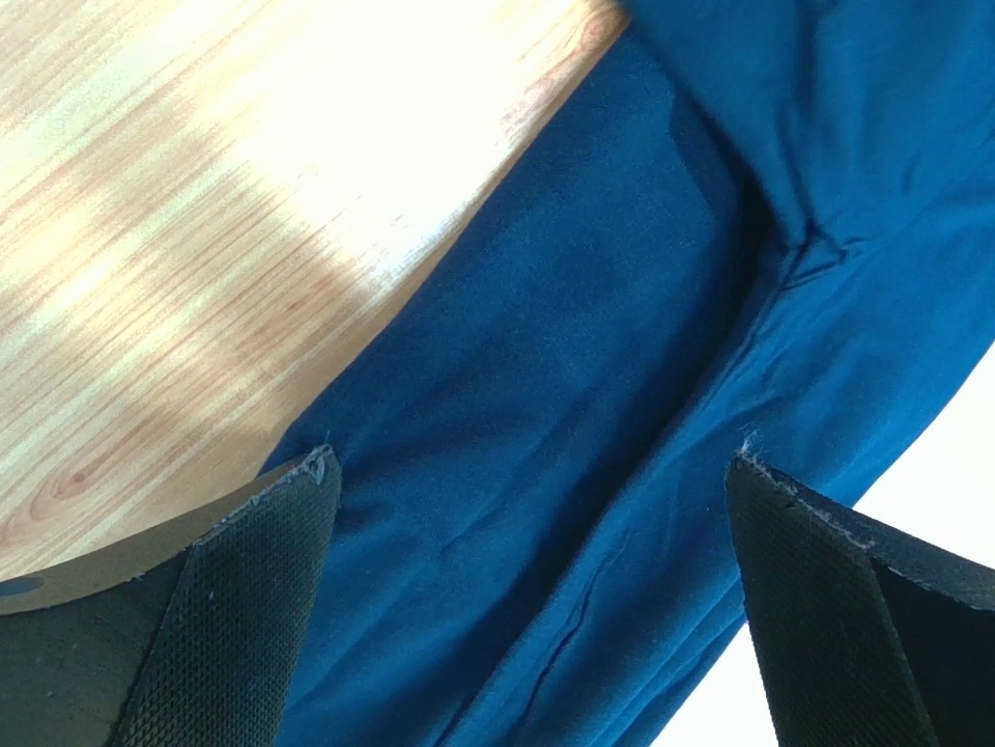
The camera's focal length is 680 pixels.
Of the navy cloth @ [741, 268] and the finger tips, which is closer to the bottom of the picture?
the finger tips
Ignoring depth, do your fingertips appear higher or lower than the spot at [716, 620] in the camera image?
higher
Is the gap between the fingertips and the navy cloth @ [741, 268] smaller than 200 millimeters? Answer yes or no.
yes
